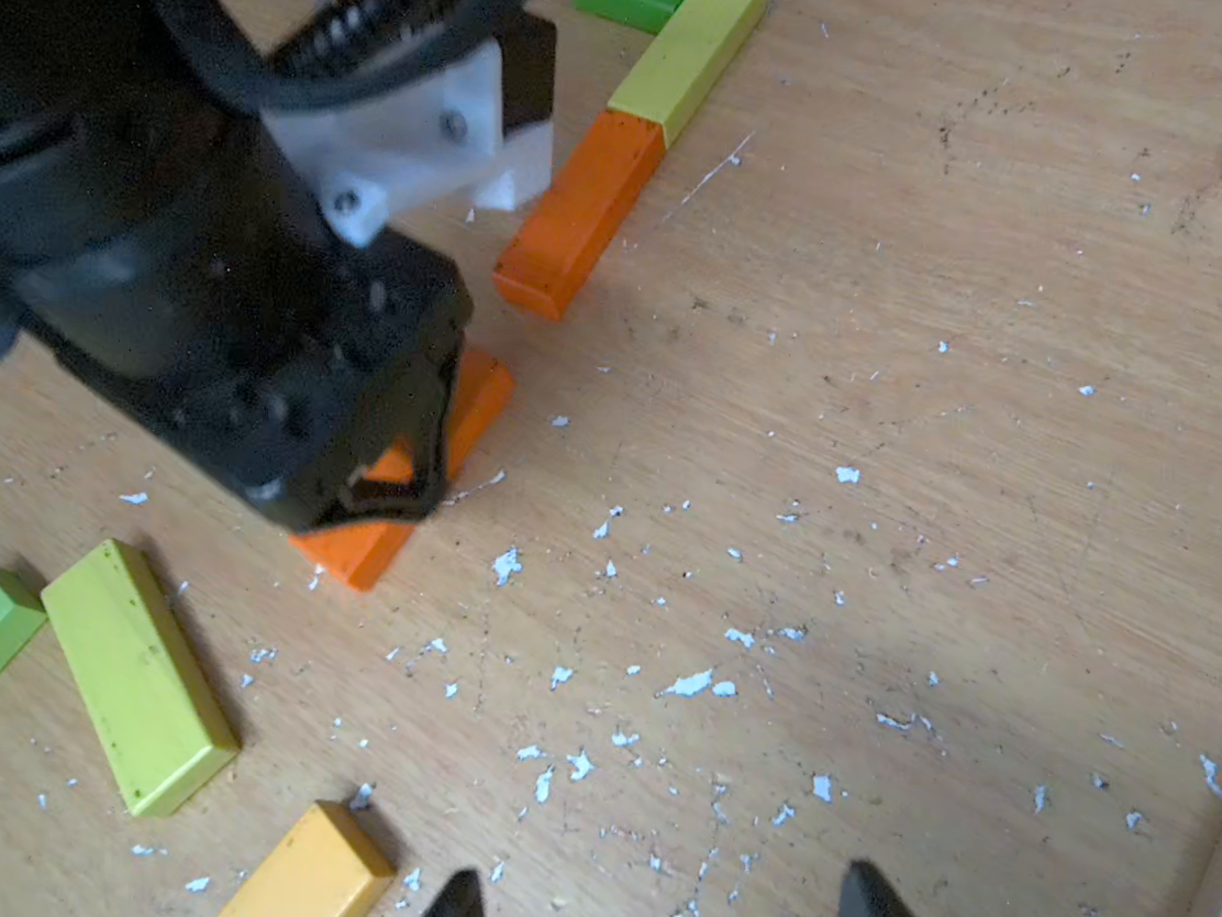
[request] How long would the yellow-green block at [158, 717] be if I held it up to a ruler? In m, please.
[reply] 0.088
